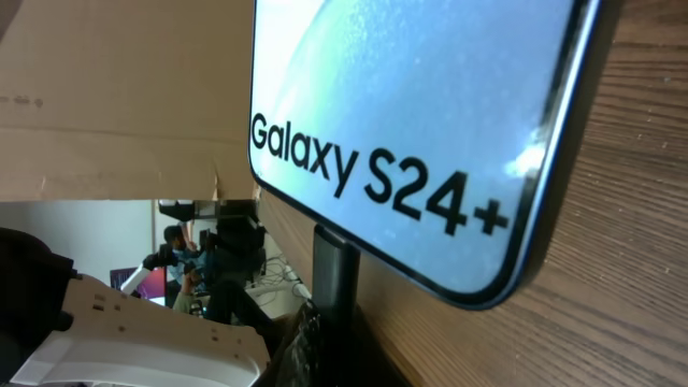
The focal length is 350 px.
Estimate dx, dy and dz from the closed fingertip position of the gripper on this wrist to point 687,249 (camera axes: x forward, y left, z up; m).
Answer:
(0.092, -0.187, 0.004)

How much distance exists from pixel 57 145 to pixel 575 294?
2.872ft

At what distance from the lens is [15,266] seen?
23.2cm

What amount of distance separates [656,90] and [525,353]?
19.9 centimetres

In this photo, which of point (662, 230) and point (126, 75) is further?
point (126, 75)

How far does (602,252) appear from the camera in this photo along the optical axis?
0.221 meters

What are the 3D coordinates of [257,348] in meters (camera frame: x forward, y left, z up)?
(0.347, 0.083, -0.156)

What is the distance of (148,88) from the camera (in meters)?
0.726

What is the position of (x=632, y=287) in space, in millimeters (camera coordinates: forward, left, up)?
(207, -175, -57)

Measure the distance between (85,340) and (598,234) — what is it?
1.150 feet

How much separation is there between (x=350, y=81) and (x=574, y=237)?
24.2 centimetres

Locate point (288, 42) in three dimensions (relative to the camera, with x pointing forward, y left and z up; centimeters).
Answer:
(7.3, 1.1, 3.1)

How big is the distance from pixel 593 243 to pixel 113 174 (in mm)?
848

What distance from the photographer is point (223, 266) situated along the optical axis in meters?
3.307

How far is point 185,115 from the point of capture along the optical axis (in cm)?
77.5

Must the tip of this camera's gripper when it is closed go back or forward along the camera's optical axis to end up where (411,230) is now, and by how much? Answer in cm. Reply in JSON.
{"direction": "back", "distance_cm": 4.3}

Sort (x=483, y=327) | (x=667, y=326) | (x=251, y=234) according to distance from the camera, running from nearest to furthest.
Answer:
1. (x=667, y=326)
2. (x=483, y=327)
3. (x=251, y=234)

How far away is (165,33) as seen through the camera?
0.704m

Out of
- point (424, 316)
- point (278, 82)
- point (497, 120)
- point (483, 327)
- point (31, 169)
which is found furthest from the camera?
point (31, 169)

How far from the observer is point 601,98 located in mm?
221

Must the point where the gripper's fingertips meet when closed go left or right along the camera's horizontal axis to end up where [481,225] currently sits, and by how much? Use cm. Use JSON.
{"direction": "right", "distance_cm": 1.8}

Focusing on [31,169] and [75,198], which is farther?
[75,198]

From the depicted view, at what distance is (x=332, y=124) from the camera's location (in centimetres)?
6.4

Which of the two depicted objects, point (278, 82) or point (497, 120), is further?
point (278, 82)

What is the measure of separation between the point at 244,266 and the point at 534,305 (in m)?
3.325

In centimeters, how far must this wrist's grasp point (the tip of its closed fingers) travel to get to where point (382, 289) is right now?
35.1

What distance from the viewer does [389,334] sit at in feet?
1.375
